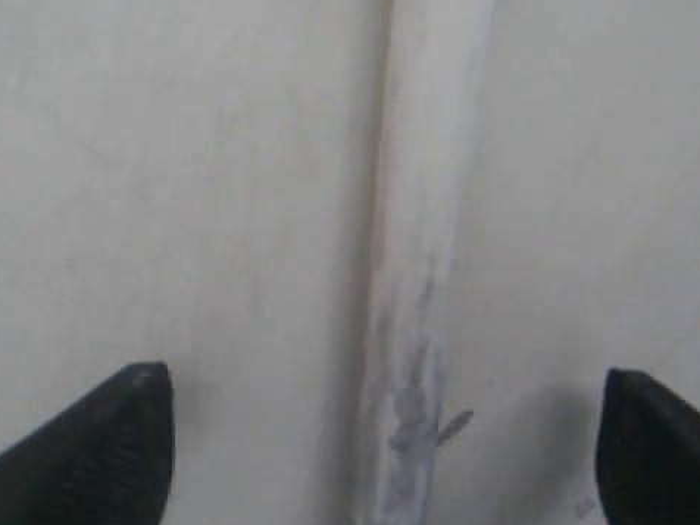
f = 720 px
Calculate the end-effector-frame translation, excluding approach, that aligns the gripper with the drumstick @ (421, 275).
[A] right: 3 millimeters / down: 25 millimeters
[B] right: 3 millimeters / up: 25 millimeters
B

distance camera the drumstick @ (421, 275)
[A] 49 millimeters
[B] 171 millimeters
[C] 75 millimeters
[D] 113 millimeters
D

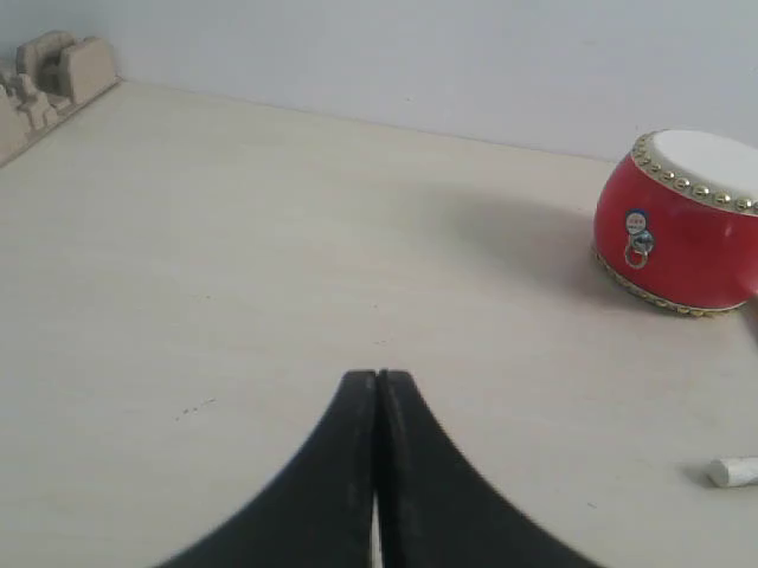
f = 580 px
distance camera the drum
[A] 403 millimeters
[B] 185 millimeters
A

